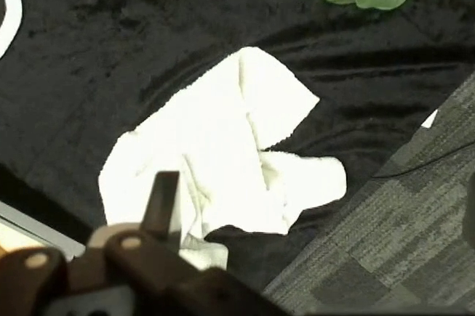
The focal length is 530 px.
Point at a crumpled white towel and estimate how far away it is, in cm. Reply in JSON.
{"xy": [208, 143], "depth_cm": 51.2}
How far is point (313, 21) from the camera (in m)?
0.465
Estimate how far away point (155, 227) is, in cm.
12.6
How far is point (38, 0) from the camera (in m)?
0.494
